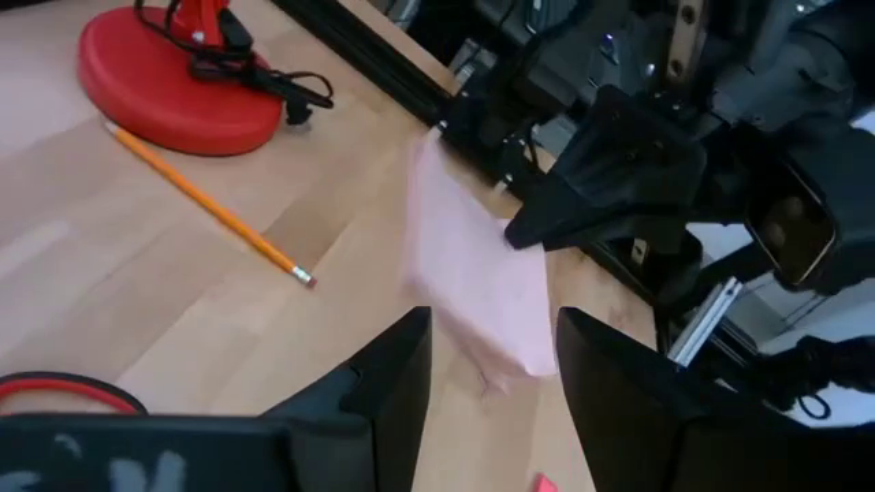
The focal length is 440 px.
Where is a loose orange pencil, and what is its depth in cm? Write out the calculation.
Pixel: (205, 205)
Edge pixels: (105, 122), (313, 285)
Size in pixels = sqrt((313 - 105)^2 + (285 - 122)^2) = 264 px
Actual size: about 18.9 cm
Distance = focal length * actual size / size in pixels = 440 * 18.9 / 264 = 31.5 cm
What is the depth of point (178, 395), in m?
0.252
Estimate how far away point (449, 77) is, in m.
0.675
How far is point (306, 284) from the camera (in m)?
0.340
